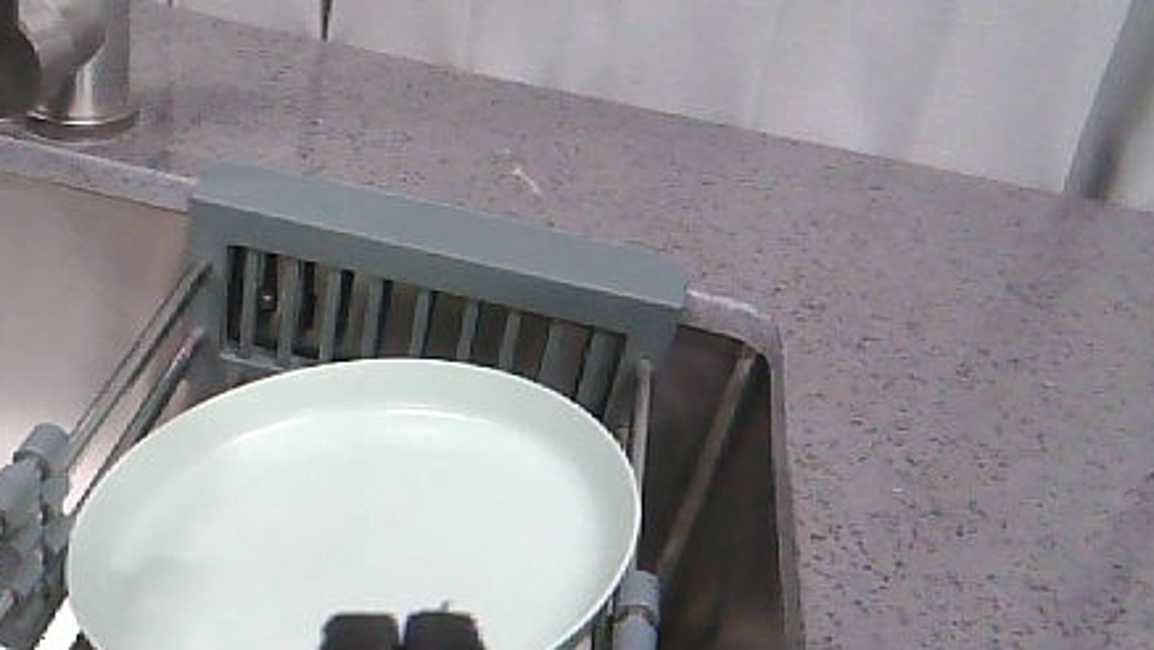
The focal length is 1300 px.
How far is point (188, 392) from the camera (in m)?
0.520
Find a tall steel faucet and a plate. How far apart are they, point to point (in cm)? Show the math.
Tall steel faucet: pixel (33, 40), depth ≈ 47.0 cm
Plate: pixel (349, 487), depth ≈ 46.1 cm
Gap in the image plane ≈ 19.7 cm
Depth gap = 47.0 - 46.1 = 0.9 cm
Straight-line distance = √(gap in the image plane² + depth gap²) = √(19.7² + 0.9²) = 19.7 cm
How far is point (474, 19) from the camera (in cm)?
64.8
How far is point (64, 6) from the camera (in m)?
0.497
